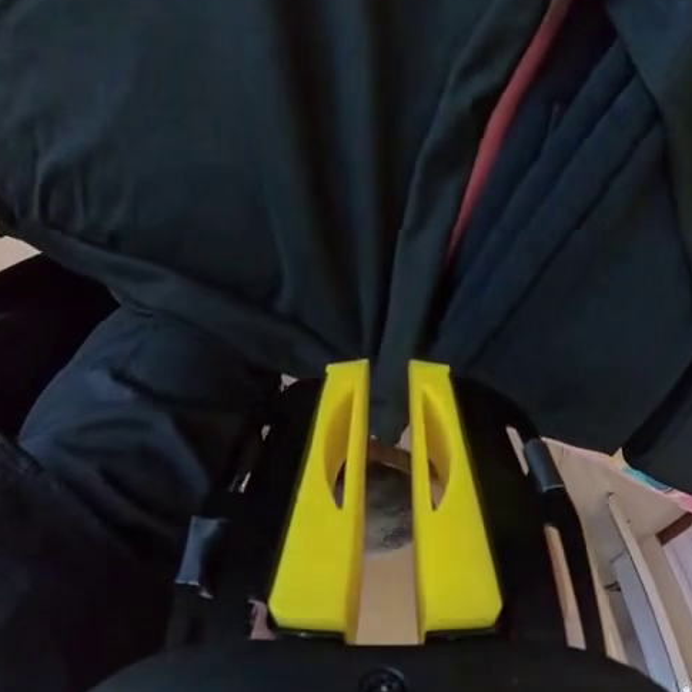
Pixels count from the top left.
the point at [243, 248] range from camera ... 0.19m
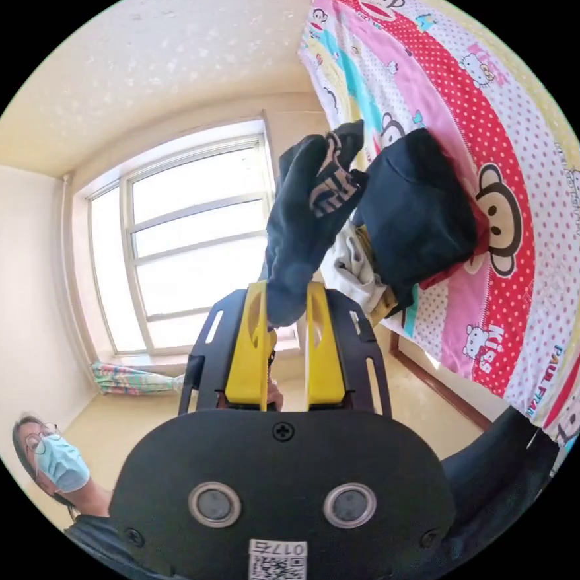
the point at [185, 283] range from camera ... 1.23m
